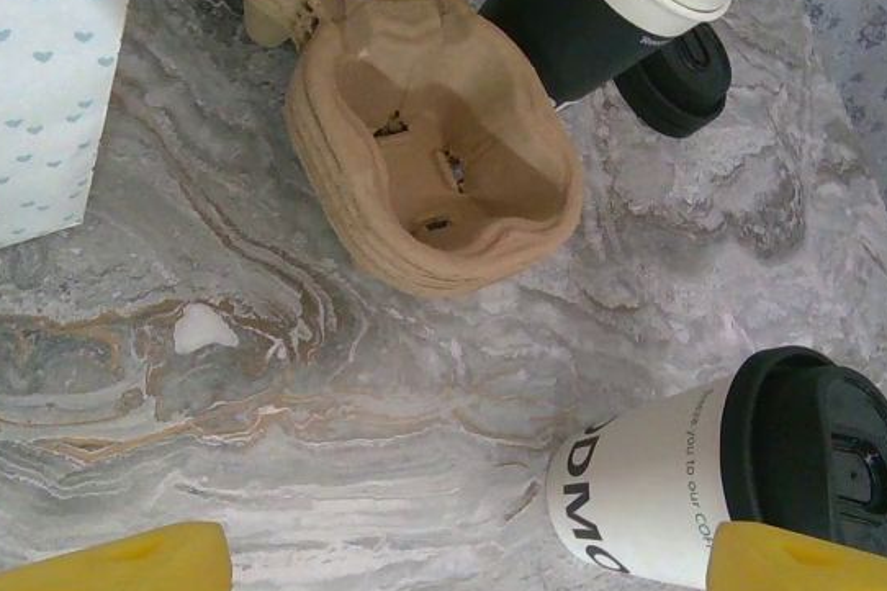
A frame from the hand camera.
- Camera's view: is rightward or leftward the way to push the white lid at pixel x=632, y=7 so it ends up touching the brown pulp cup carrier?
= leftward
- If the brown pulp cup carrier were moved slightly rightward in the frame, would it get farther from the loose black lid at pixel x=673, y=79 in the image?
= no
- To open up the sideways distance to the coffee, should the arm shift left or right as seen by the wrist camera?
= left
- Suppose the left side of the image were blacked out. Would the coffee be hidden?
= no
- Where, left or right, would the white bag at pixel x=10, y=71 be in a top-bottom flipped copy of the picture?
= left
